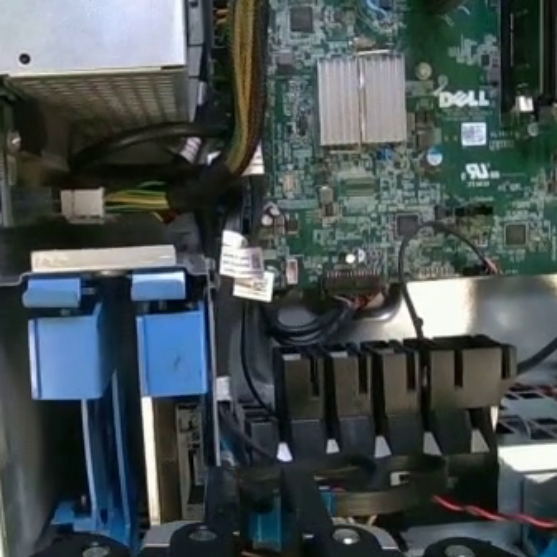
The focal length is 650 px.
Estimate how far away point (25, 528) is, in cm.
22.9
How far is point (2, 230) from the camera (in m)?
0.207
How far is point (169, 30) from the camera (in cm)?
18.4
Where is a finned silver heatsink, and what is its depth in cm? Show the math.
Pixel: (362, 86)
Edges: (360, 55), (363, 144)
Apparent size = √((363 - 360)² + (144 - 55)²) = 89 px
Actual size ≈ 4.4 cm
Distance from the camera = focal length · actual size / apparent size = 650 · 4.4 / 89 = 32.1 cm
